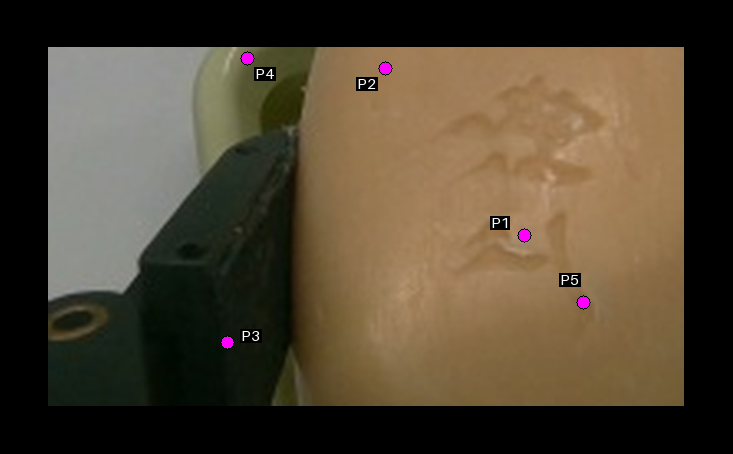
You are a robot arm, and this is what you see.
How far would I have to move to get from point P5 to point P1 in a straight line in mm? 9 mm
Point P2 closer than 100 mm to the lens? yep
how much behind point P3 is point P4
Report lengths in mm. 70 mm
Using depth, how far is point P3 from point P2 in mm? 36 mm
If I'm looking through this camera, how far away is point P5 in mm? 73 mm
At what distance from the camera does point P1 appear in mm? 75 mm
